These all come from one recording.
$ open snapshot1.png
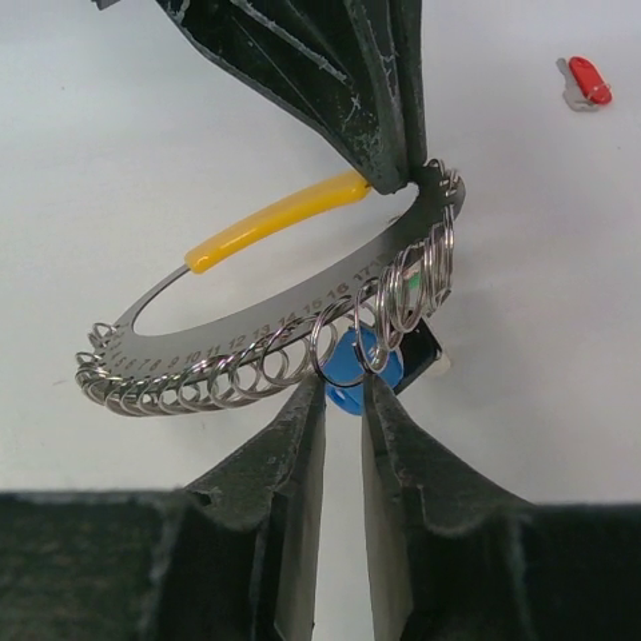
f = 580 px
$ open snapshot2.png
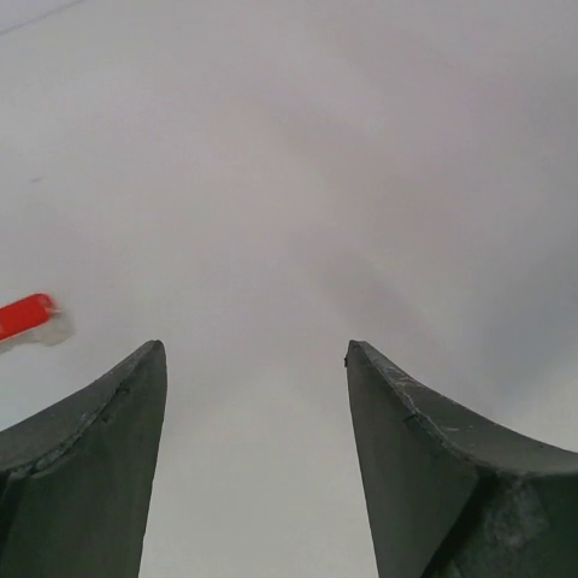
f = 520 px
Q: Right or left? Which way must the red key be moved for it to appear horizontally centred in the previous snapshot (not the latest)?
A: Left
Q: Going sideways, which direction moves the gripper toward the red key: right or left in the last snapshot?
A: Left
